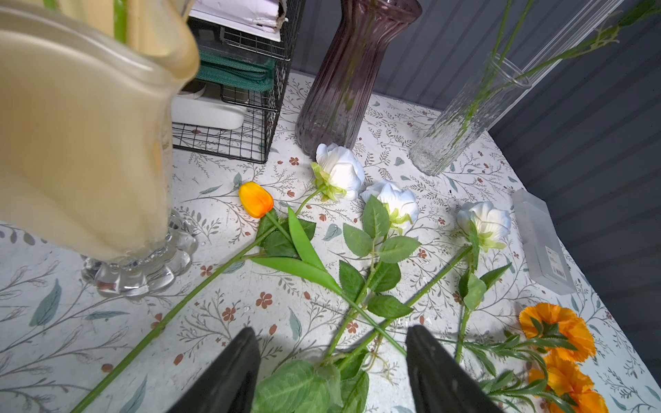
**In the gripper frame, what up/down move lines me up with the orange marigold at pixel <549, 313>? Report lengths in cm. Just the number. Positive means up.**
-19.1

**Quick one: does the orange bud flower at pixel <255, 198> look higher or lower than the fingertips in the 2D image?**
higher

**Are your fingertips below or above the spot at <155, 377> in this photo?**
above

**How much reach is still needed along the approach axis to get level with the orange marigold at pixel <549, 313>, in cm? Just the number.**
16.8

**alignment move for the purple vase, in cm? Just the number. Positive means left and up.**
(-0.2, 4.7)

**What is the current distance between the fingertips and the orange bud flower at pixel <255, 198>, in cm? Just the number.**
21.1

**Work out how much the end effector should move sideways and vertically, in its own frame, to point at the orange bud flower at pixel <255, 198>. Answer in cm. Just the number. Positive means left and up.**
(8.9, -3.0)

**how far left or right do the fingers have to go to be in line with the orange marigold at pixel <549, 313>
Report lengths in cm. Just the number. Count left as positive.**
-31.5

